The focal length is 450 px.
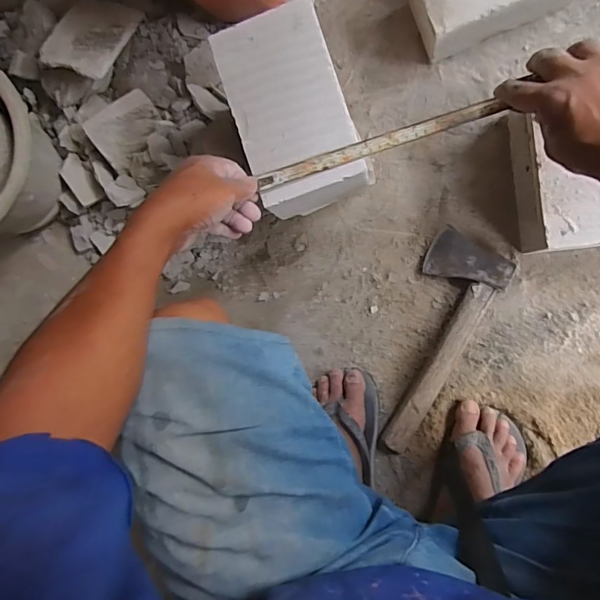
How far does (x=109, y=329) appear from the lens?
0.319 meters

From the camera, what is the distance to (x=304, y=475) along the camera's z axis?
39.4 centimetres

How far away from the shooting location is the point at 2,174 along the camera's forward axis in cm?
61.0

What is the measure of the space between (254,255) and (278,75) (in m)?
0.285

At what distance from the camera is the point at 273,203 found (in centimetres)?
49.0

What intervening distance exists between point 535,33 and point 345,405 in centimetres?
57.9

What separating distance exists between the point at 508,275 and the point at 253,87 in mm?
398

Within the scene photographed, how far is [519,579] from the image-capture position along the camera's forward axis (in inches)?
14.36

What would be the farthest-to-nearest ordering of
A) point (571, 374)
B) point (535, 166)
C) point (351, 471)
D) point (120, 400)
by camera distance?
point (571, 374) > point (535, 166) > point (351, 471) > point (120, 400)

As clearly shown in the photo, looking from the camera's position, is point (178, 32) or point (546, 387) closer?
point (546, 387)

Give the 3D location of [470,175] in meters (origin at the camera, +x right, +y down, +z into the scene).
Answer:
(0.242, -0.177, 0.627)

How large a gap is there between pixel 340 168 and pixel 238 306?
1.011 feet

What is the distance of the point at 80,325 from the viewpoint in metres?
0.314

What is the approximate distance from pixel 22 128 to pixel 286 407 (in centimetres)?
50.6

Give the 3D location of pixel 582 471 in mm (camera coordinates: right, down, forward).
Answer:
(229, 138, 365)

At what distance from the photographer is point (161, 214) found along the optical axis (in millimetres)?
390

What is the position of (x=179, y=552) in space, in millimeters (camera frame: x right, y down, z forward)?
(-97, 204, 379)

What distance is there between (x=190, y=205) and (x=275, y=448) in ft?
0.733

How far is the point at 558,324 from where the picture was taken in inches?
23.62

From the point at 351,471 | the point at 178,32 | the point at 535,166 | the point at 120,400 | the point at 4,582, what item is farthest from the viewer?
the point at 178,32

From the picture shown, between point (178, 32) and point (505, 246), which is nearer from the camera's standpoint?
point (505, 246)

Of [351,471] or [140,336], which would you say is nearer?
[140,336]

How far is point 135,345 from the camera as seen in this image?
33.4 cm
